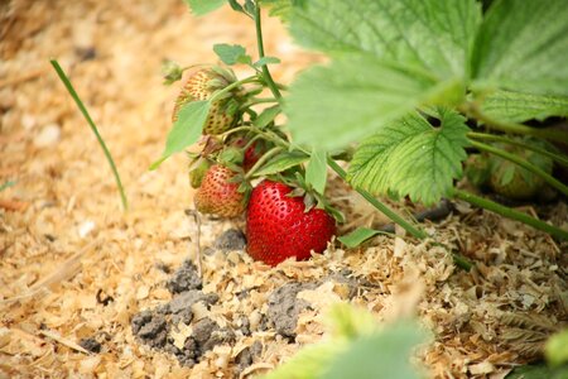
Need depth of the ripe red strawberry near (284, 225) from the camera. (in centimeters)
37.8 cm
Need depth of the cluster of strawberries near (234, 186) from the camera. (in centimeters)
38.8 cm
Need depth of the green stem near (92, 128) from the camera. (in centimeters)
40.8 cm
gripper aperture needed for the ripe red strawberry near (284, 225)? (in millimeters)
33 mm
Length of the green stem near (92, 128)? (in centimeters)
6.6 cm
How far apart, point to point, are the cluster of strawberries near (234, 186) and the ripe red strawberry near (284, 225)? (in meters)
0.027 m
